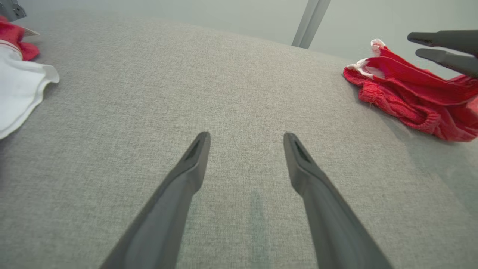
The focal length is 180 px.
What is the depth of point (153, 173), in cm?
13.5
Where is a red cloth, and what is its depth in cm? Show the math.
Position in the image: (432, 102)
Edge pixels: (402, 122), (424, 70)
Size in pixels = sqrt((424 - 402)**2 + (122 - 70)**2) = 56 px
Real size ~ 7.1 cm
Distance = focal length * real size / size in pixels = 180 * 7.1 / 56 = 22.8 cm
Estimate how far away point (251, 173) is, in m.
0.151
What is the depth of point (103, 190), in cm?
12.2
